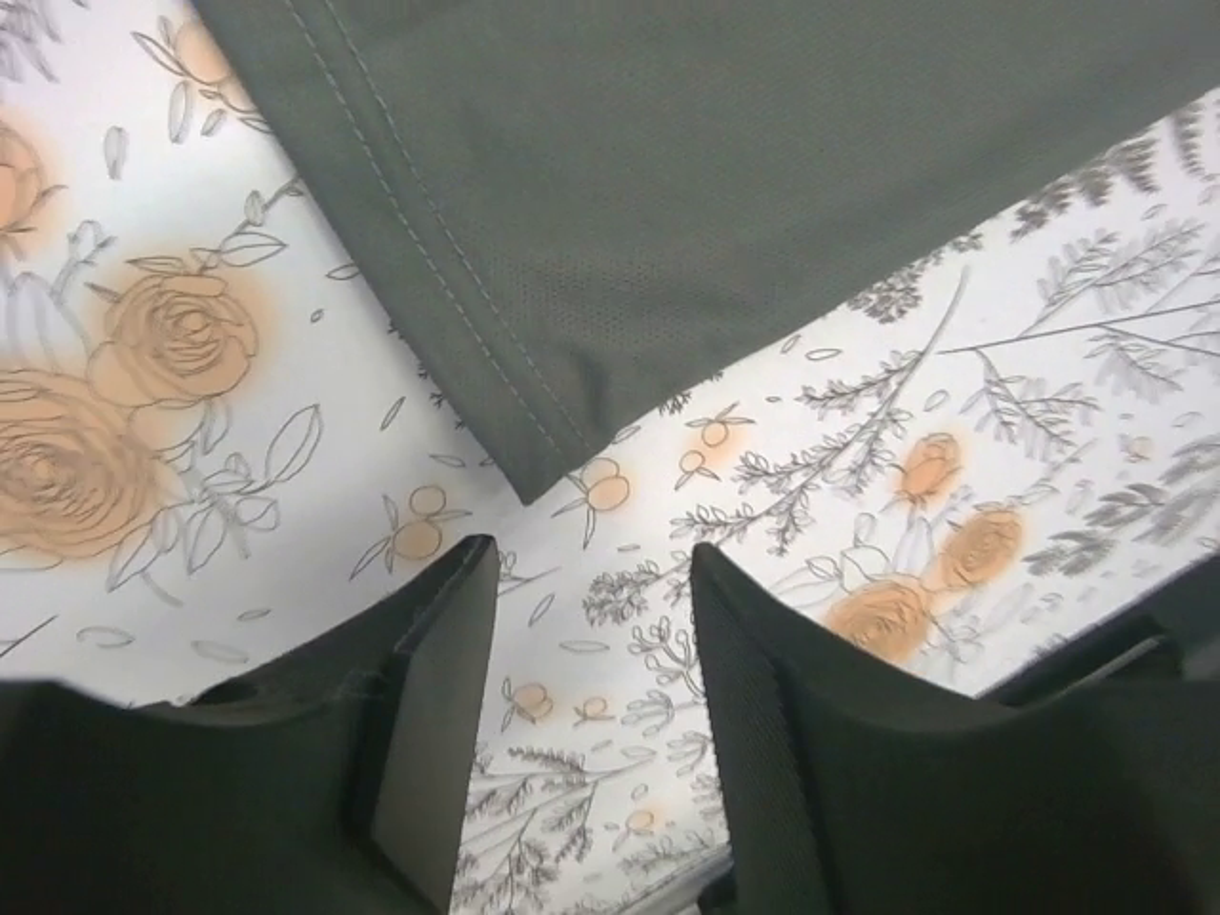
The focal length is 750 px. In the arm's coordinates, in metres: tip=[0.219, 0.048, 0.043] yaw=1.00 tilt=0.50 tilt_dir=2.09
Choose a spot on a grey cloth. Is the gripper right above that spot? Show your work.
Grey cloth: pixel (591, 199)
Where the gripper would land: (557, 485)
Gap right in the picture ≈ 0.010 m
Gap up in the picture ≈ 0.064 m
Picture right, in the arm's axes = (cos(yaw), sin(yaw)) = (cos(1.00), sin(1.00)) = (0.540, 0.841)
Picture up, in the arm's axes = (-sin(yaw), cos(yaw)) = (-0.841, 0.540)
Move = gap right · picture right + gap up · picture up = 0.010 · (0.540, 0.841) + 0.064 · (-0.841, 0.540) = (-0.048, 0.043) m
Goal = tip + move = (0.219, 0.048) + (-0.048, 0.043) = (0.171, 0.091) m
Length of the move = √((-0.048)² + 0.043²) = 0.064 m
Lined up (within 0.02 m)? 0.064 ≥ 0.02, so no
